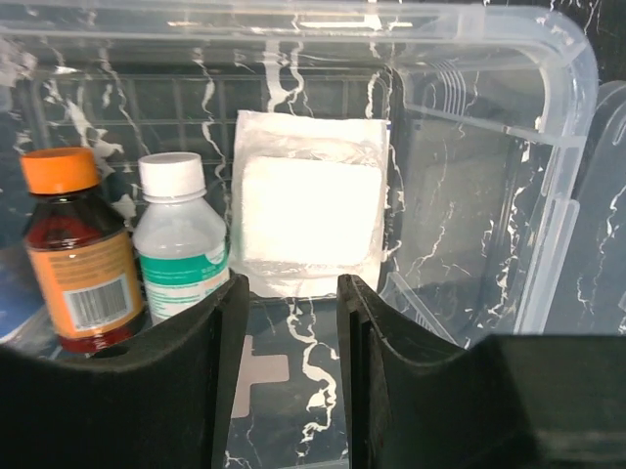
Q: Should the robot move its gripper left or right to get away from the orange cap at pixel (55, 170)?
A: right
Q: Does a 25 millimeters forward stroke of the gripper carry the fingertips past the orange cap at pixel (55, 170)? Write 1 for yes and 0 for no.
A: 0
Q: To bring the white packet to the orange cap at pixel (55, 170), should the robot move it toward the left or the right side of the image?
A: left
